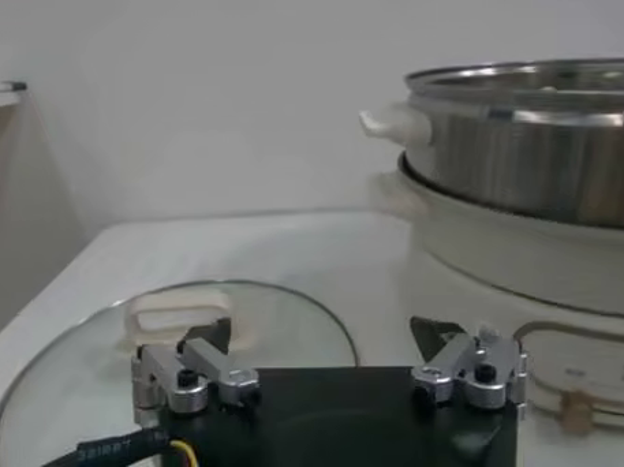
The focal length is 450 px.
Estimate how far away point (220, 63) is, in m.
0.627
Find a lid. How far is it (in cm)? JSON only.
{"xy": [66, 403], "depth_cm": 34.6}
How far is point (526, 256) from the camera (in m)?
0.278
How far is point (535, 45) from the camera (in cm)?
61.1
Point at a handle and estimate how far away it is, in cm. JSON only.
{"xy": [393, 122], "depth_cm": 32.4}
